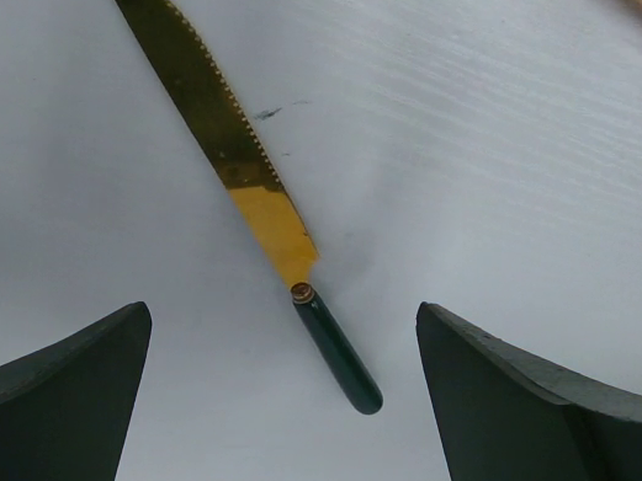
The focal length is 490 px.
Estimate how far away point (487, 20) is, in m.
0.119
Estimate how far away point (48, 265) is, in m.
0.167
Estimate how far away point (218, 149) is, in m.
0.138
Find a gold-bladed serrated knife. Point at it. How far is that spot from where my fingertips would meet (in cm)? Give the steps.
Where the fingertips would meet: pixel (282, 315), depth ≈ 14.9 cm
Gold-bladed serrated knife: pixel (179, 55), depth ≈ 12.2 cm
Ahead = object depth - fingertip depth = 12.2 - 14.9 = -2.7 cm
Right of the fingertips ≈ -2.6 cm
Down from the fingertips ≈ -6.9 cm
Distance = √(ahead² + right² + down²) = √((-2.7)² + (-2.6)² + (-6.9)²) = 7.9 cm
